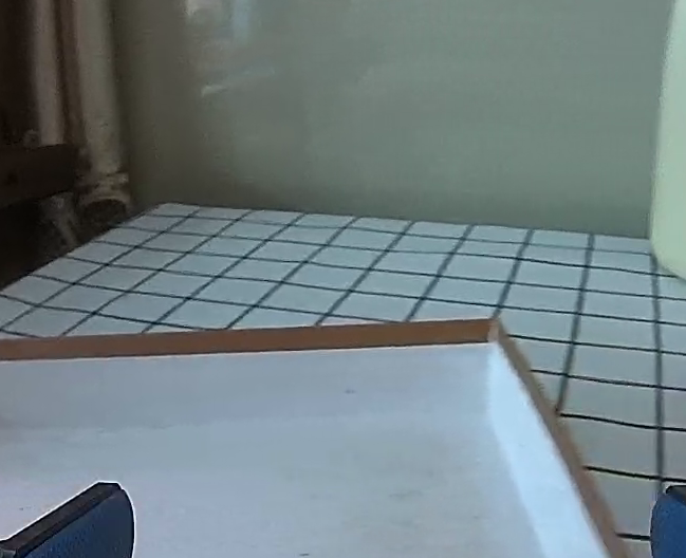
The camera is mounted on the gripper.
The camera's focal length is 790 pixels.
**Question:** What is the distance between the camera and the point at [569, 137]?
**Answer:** 59.8 centimetres

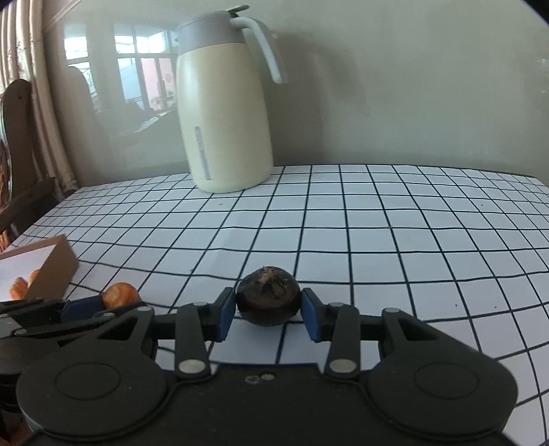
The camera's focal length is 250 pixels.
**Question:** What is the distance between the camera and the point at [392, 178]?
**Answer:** 34.7 centimetres

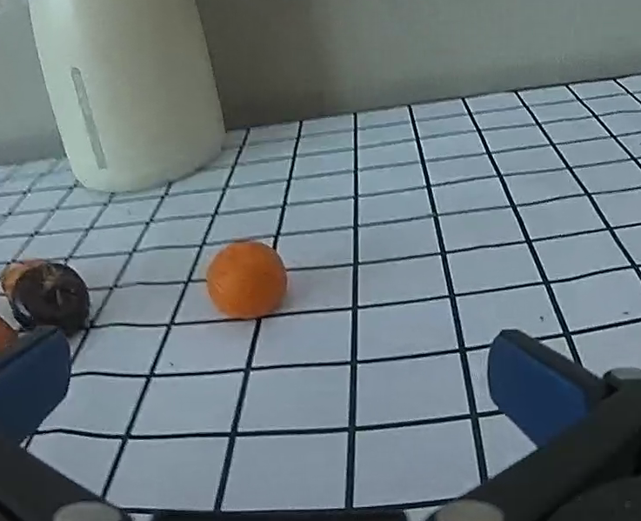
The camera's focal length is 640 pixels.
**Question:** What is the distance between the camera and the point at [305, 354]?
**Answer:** 28.9 centimetres

